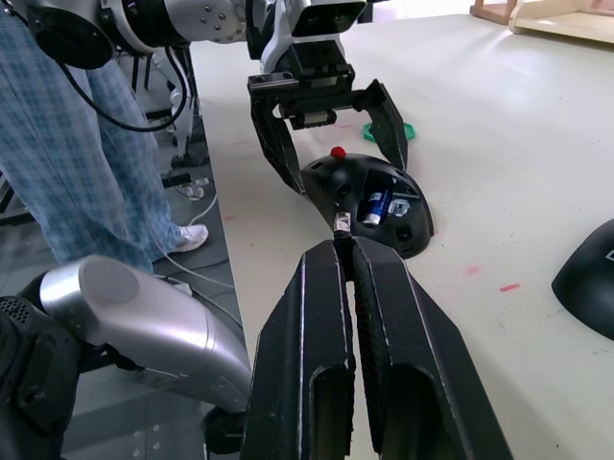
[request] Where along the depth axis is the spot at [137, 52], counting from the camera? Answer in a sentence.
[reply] The range from the camera to the spot at [137, 52] is 34 cm.
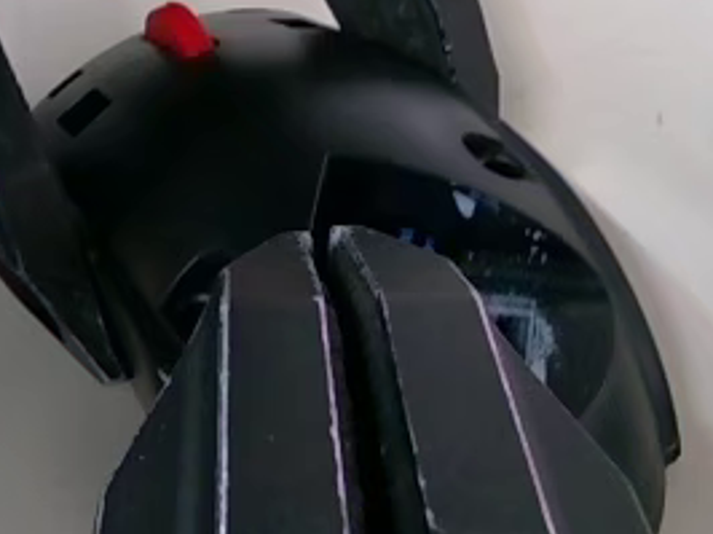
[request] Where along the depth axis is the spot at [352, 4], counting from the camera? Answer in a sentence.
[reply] The range from the camera to the spot at [352, 4] is 16 cm.
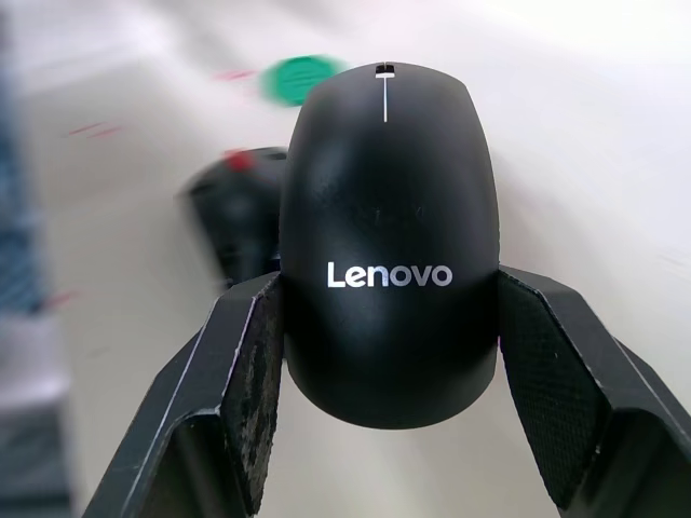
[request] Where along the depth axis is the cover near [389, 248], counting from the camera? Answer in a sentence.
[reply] The range from the camera to the cover near [389, 248] is 9 cm.
